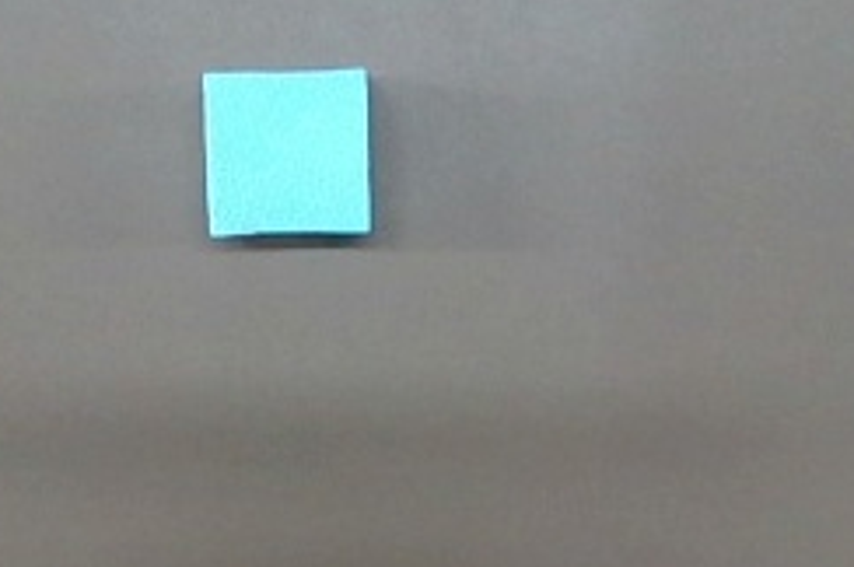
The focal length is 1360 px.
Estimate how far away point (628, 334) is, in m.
0.571
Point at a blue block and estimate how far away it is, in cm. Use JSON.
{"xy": [288, 131], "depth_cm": 51.0}
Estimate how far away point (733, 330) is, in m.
0.570
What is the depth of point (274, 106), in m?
0.508
